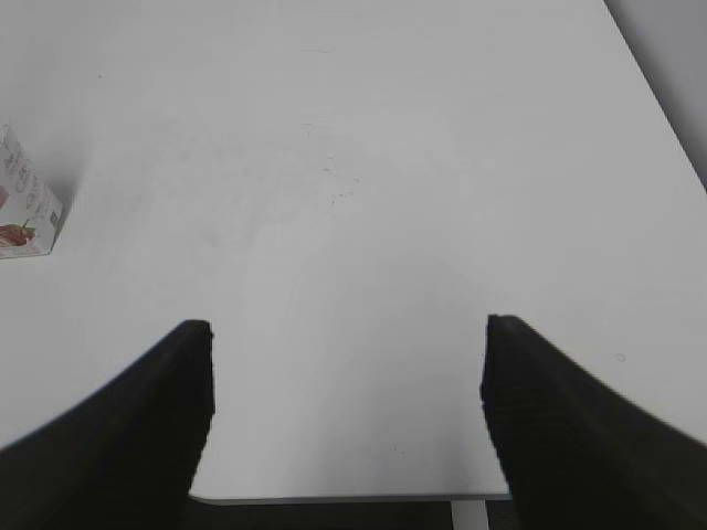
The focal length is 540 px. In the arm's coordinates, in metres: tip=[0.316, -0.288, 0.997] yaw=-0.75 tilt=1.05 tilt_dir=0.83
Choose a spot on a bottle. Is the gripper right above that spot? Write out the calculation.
Bottle: pixel (23, 216)
Going straight down, the gripper lands at: (350, 524)
Offset right in the image ~ -0.227 m
Offset up in the image ~ 0.195 m
Image right, in the arm's axes = (cos(yaw), sin(yaw)) = (cos(-0.75), sin(-0.75)) = (0.732, -0.682)
Image up, in the arm's axes = (-sin(yaw), cos(yaw)) = (0.682, 0.732)
Move = offset right * image right + offset up * image up = -0.227 * (0.732, -0.682) + 0.195 * (0.682, 0.732) = (-0.033, 0.298) m
New position = tip + move = (0.316, -0.288) + (-0.033, 0.298) = (0.283, 0.010) m
Length of the move = sqrt((-0.033)**2 + 0.298**2) = 0.300 m
Lined up (within 0.02 m)? 0.300 >= 0.02, so no
